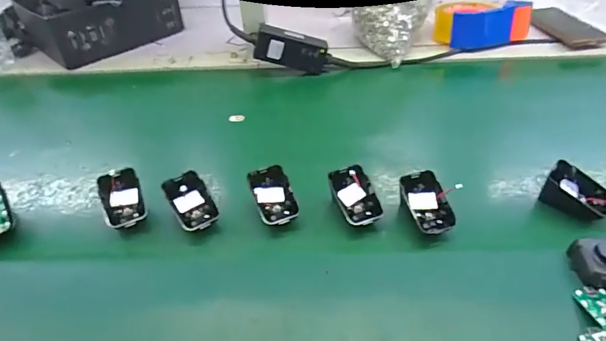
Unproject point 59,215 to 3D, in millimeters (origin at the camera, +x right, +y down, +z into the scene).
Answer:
(-281, 52, 510)

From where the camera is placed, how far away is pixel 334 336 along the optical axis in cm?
37.8

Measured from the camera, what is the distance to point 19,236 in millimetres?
496

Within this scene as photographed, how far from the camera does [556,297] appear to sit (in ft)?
1.337

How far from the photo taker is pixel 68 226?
0.497 metres

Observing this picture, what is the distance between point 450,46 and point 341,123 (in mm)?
234

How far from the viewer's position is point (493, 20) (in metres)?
0.751

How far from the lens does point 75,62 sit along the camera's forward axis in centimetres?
76.5

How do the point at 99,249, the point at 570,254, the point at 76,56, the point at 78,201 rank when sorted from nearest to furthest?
the point at 570,254, the point at 99,249, the point at 78,201, the point at 76,56

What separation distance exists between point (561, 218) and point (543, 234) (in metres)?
0.034

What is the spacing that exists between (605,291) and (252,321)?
1.052 feet

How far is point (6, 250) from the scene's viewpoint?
0.486 metres

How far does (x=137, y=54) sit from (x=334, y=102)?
1.239 feet

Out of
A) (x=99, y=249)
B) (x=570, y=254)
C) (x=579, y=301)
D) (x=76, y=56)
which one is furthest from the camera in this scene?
(x=76, y=56)

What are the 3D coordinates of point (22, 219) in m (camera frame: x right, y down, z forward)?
(-0.325, 0.057, 0.511)

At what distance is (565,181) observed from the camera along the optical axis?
49.2cm

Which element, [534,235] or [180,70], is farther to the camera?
[180,70]

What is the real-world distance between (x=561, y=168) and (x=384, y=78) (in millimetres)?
348

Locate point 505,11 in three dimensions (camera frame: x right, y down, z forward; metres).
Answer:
(0.342, -0.268, 0.744)

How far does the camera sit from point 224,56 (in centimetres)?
77.4

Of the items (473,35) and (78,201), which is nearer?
(78,201)

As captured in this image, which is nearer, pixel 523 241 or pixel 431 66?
pixel 523 241

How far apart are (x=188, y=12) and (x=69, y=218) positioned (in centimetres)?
55.0
